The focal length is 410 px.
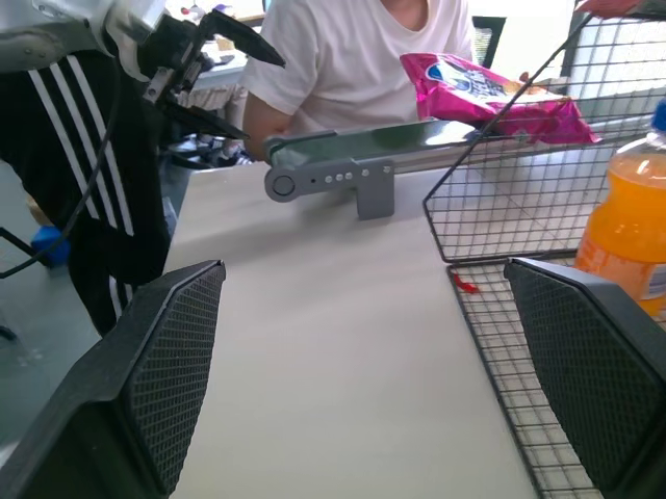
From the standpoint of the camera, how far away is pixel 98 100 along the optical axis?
2.238ft

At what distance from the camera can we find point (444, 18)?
789 millimetres

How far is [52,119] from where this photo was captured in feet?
2.220

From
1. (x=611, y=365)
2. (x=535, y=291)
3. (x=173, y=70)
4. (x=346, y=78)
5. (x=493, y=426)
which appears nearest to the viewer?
(x=611, y=365)

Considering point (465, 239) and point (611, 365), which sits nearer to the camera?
point (611, 365)

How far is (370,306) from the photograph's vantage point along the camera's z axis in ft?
1.150

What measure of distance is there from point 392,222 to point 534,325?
0.371 m

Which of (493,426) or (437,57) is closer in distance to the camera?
(493,426)

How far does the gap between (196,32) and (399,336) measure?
1.012 ft

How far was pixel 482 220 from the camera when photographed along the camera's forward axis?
440mm

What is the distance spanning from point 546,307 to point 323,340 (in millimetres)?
252

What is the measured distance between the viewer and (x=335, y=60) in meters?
0.760

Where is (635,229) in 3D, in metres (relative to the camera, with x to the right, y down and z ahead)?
(0.192, -0.012, 0.256)

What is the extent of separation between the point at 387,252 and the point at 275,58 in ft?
0.730

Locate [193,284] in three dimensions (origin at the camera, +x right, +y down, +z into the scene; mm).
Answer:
(-27, 7, 80)

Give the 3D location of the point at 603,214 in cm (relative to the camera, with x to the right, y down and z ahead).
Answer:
(18.4, -2.3, 27.5)

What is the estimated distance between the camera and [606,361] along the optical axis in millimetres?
65

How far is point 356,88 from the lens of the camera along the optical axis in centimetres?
80.3

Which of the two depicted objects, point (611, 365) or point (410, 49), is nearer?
point (611, 365)

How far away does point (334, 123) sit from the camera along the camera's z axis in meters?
0.834

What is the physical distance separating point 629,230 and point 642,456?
0.249 meters

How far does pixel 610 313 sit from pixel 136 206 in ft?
2.799

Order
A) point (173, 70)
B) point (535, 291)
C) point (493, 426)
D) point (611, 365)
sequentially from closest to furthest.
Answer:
point (611, 365), point (535, 291), point (493, 426), point (173, 70)
